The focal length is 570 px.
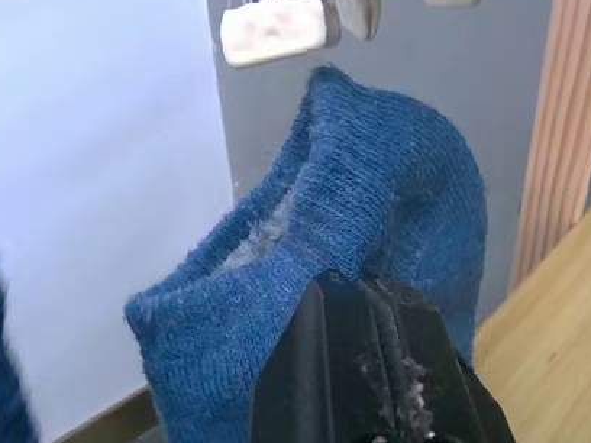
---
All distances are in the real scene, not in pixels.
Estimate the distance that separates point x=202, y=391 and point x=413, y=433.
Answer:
Looks like 53 mm.
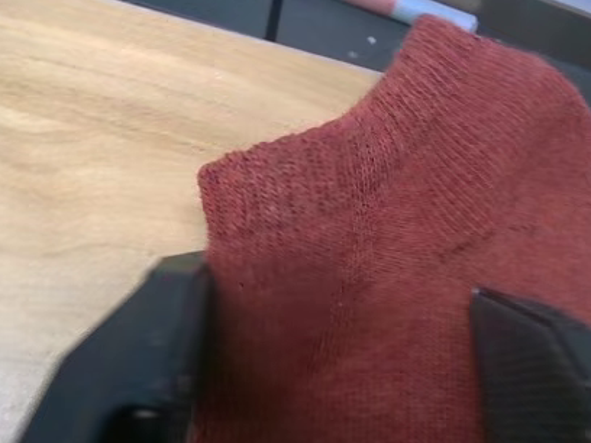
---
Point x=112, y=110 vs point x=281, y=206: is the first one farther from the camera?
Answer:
Yes
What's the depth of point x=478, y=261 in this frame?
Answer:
It's about 107 mm away.
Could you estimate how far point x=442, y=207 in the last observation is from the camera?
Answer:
109 mm, roughly.
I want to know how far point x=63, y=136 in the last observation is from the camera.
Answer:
I'd estimate 120 mm.
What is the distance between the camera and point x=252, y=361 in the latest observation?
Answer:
92 mm.
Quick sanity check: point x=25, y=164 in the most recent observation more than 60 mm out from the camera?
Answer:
Yes
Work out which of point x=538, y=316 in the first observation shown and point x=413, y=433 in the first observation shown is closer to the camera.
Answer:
Point x=413, y=433 in the first observation shown sits closer.
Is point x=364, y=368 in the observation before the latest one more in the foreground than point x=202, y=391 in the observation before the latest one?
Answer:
Yes
